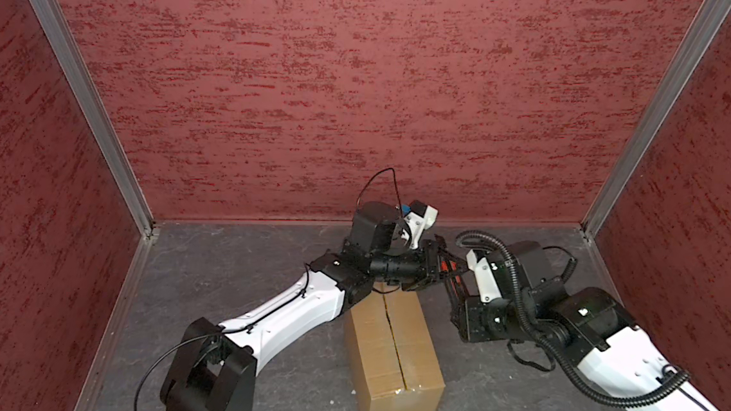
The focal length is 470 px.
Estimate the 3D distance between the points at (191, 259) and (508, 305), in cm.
80.6
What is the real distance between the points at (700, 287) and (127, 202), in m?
1.28
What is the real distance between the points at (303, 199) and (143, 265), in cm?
43.5
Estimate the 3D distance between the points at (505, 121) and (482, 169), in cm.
13.2
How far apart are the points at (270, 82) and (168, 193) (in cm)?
43.5
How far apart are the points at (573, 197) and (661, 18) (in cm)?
43.7
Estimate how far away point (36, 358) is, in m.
0.84
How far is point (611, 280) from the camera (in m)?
1.19
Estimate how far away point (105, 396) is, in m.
0.93
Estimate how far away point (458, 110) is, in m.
1.00
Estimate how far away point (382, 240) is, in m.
0.69
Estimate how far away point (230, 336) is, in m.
0.53
